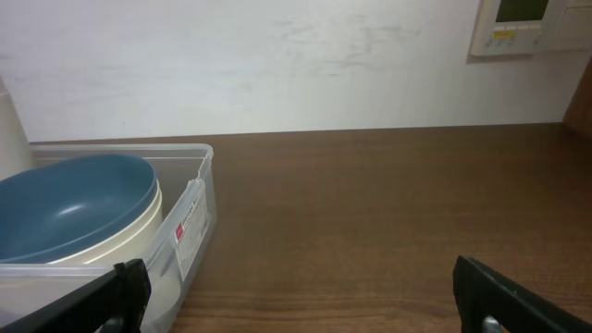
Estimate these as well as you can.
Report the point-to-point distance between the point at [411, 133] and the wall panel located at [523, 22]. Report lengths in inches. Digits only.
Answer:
10.3
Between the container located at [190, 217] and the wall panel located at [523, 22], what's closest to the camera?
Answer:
container
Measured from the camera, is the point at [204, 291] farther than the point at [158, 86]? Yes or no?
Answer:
no
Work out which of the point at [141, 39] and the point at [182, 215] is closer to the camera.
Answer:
point at [182, 215]
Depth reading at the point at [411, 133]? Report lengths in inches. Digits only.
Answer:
23.5
